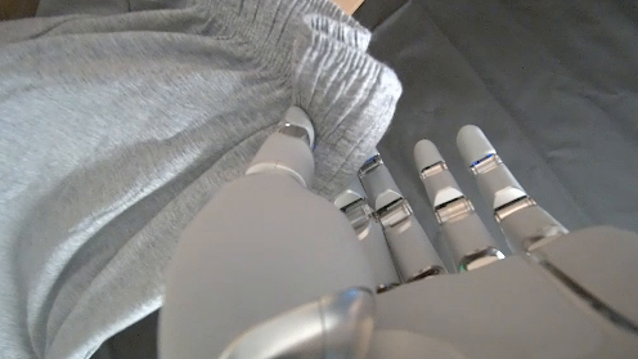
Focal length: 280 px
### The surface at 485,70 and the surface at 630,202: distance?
Approximately 33.4 cm

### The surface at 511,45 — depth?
Approximately 52.2 cm

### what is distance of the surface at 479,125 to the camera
Approximately 52.7 cm

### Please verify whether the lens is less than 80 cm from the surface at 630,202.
Yes

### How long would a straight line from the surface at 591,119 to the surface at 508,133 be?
Approximately 13.6 cm

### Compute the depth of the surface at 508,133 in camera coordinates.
Approximately 51.1 cm

